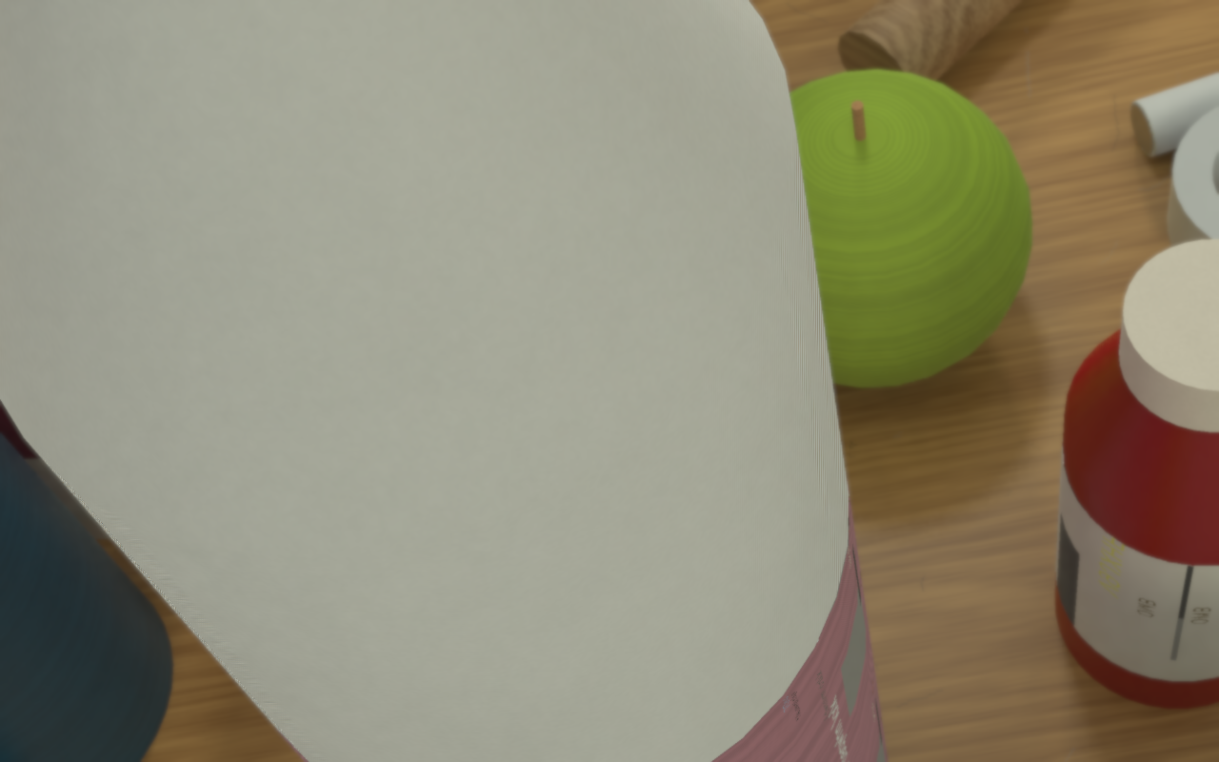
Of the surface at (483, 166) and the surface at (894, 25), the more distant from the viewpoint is the surface at (894, 25).
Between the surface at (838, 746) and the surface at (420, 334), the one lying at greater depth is the surface at (838, 746).
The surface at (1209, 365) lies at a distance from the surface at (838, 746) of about 0.09 m.
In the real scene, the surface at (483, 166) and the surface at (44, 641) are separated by 0.25 m, point to point.
